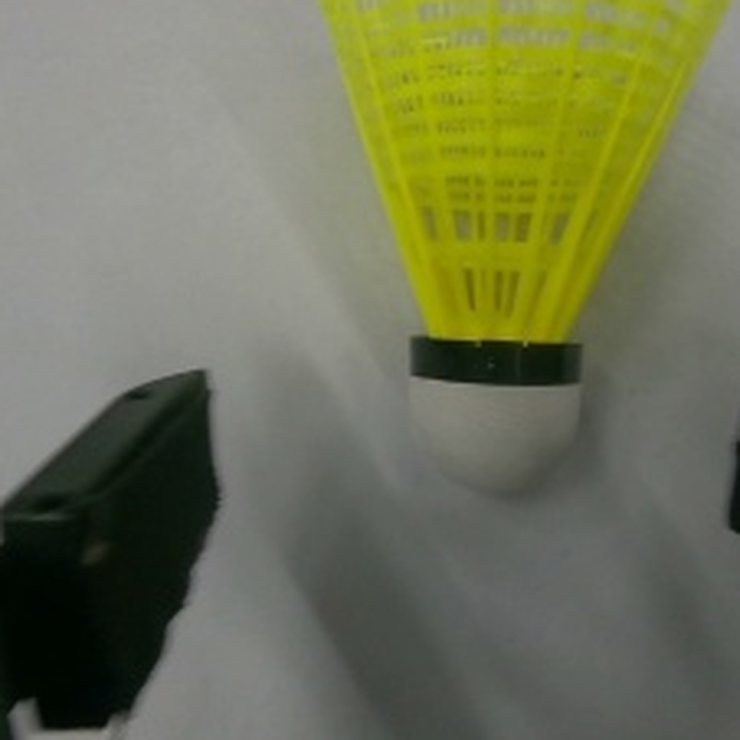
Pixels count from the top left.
The real-world width of the cork is close to 0.9 in.
The camera sees the cork at a depth of 4.0 in.
